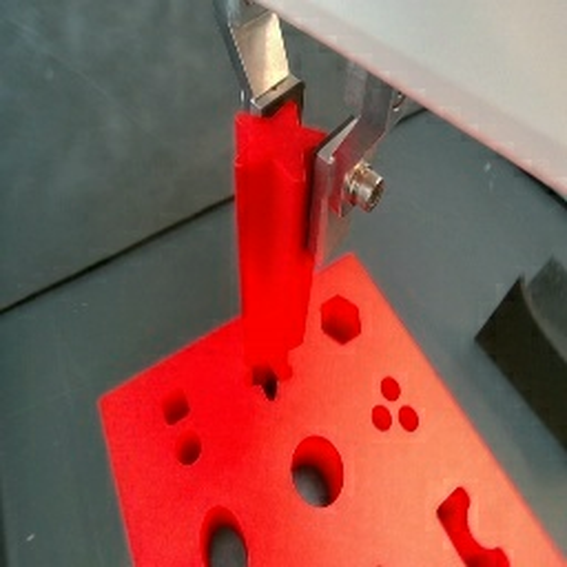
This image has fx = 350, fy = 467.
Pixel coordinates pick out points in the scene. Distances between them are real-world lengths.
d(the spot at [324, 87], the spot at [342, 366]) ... 31 cm
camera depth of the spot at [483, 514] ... 23 cm
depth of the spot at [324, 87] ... 46 cm
